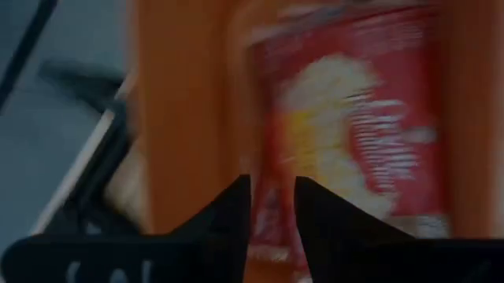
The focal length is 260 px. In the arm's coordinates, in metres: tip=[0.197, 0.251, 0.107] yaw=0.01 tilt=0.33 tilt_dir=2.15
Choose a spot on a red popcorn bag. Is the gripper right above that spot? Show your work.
Red popcorn bag: pixel (353, 134)
Going straight down, the gripper lands at: (286, 165)
Error right in the image ~ 0.041 m
Error up in the image ~ 0.022 m
Image right, in the arm's axes = (cos(yaw), sin(yaw)) = (cos(0.01), sin(0.01)) = (1.000, 0.010)
Image up, in the arm's axes = (-sin(yaw), cos(yaw)) = (-0.010, 1.000)
Move = error right * image right + error up * image up = 0.041 * (1.000, 0.010) + 0.022 * (-0.010, 1.000) = (0.041, 0.022) m
Goal = tip + move = (0.197, 0.251) + (0.041, 0.022) = (0.238, 0.273) m
Length of the move = sqrt(0.041**2 + 0.022**2) = 0.047 m
Lined up (within 0.02 m)? 0.047 >= 0.02, so no
